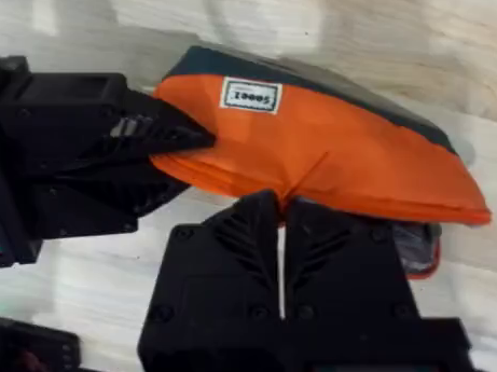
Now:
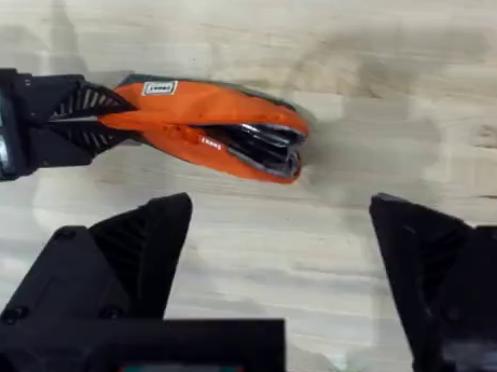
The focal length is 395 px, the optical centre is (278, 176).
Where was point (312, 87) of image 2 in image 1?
[487, 112]
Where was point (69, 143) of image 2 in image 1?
[100, 204]
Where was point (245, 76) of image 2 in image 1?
[385, 75]
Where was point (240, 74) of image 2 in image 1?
[378, 72]
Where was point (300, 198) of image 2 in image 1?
hidden
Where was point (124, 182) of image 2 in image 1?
hidden
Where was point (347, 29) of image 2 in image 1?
out of view
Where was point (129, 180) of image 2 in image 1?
hidden
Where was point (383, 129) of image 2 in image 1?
out of view
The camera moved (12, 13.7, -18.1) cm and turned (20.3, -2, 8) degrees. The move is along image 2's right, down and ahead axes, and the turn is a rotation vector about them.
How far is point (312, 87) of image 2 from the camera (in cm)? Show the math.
Same point in image 1: (487, 112)
Lens distortion: small
Corrected for the turn = (487, 112) rotated by (-20.3, 2, -8) degrees = (502, 223)
Parallax in x = 502 - 312 = 190 px
Pixels from centre = 502 - 278 = 224 px
Depth = (focal length * move right - pixels from centre * move ahead) / parallax = (395 * 12 - 224 * (-18.1)) / 190 = (4740 - (-4054.4)) / 190 = 8794.4 / 190 = 46.3 cm
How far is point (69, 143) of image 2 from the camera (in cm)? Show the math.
Same point in image 1: (100, 204)
Lens distortion: small
Corrected for the turn = (100, 204) rotated by (-20.3, 2, -8) degrees = (115, 380)
Parallax in y = 380 - 143 = 237 px
Pixels from centre = 380 - 176 = 204 px
Depth = (focal length * move down - pixels from centre * move ahead) / parallax = (395 * 13.7 - 204 * (-18.1)) / 237 = (5411.5 - (-3692.4)) / 237 = 9103.9 / 237 = 38.4 cm
